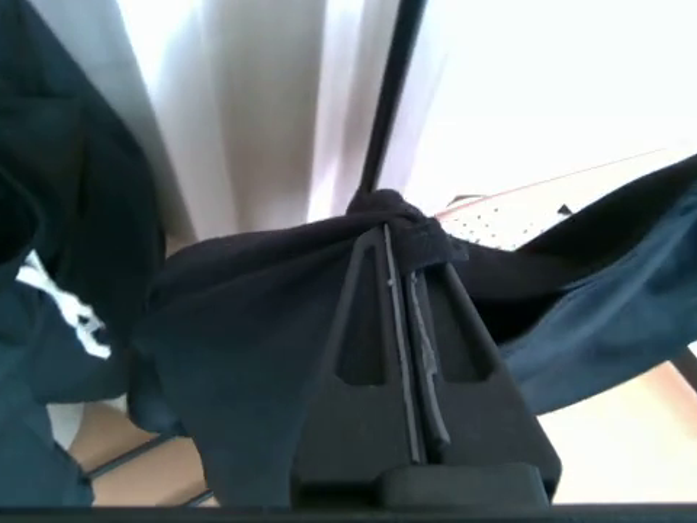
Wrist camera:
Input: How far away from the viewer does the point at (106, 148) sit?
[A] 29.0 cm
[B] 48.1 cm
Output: B
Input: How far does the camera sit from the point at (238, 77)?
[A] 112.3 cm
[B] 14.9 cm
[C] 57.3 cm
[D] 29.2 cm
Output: C
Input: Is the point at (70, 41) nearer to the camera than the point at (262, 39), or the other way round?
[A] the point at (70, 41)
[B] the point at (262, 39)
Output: A
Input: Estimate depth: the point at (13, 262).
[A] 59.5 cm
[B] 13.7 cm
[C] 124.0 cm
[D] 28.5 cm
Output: D
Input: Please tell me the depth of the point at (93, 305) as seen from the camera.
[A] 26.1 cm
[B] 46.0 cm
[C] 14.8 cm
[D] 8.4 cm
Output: B
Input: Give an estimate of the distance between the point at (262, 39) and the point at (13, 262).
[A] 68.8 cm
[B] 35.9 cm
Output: B
